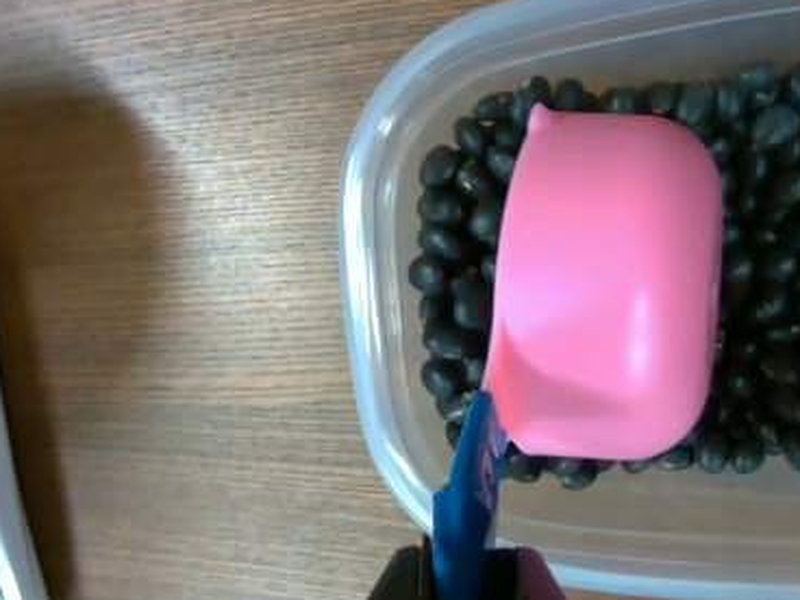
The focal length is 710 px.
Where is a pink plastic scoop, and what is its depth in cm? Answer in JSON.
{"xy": [605, 294], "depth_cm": 13.1}
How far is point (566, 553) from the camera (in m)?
0.148
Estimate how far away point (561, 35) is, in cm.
13.3
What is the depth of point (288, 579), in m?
0.248
